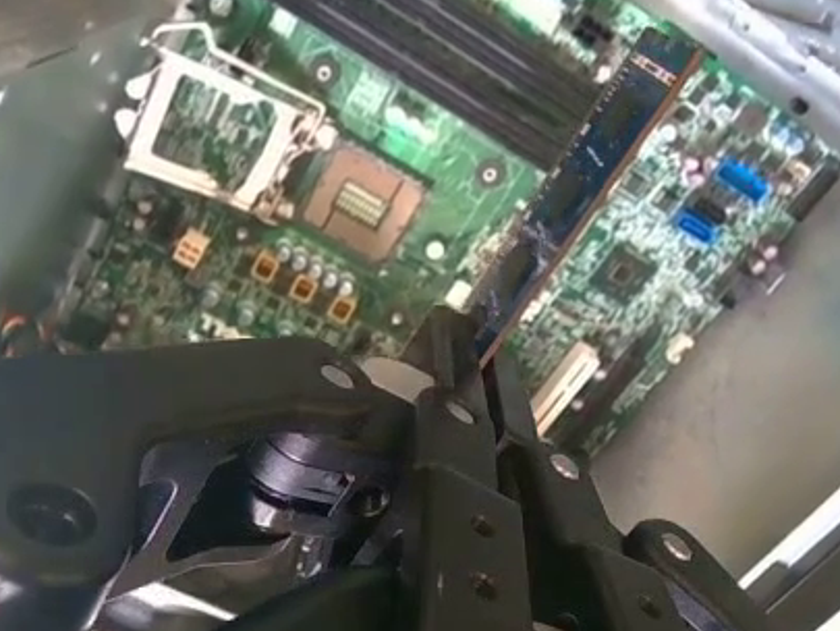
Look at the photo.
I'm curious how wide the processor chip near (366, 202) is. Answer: Just about 1.5 in.
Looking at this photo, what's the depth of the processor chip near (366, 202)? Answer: 13.2 in or so.
